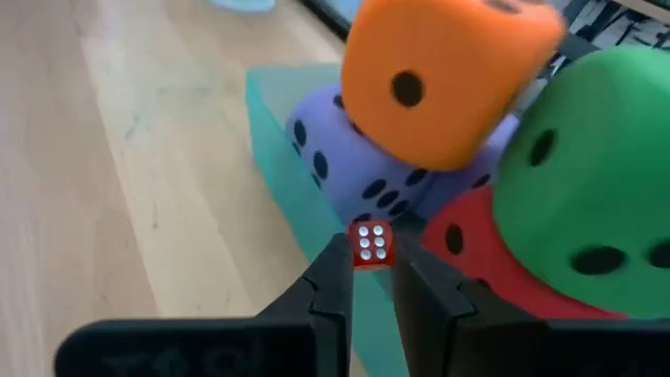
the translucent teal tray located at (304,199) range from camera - 199 mm
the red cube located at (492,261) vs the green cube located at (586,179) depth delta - 42 mm
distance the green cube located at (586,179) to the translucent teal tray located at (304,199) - 135 mm
